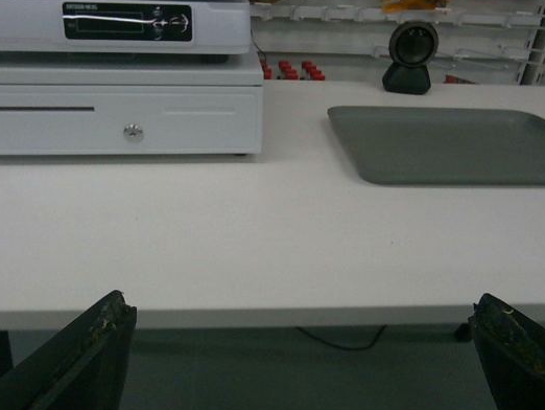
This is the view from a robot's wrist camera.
(1) What's the z-distance of point 74,343 from the camera?
Solution: 7.6 cm
(2) How distant is point 314,184 from point 536,359?
Solution: 41.1 cm
(3) How much is the distance from point 88,165 to point 326,165?
Solution: 29.3 cm
(4) Point 536,359 is how far from the camera?
Solution: 8.0 cm
(5) What depth would a depth sensor at the camera report for point 326,165?
Solution: 54.1 cm
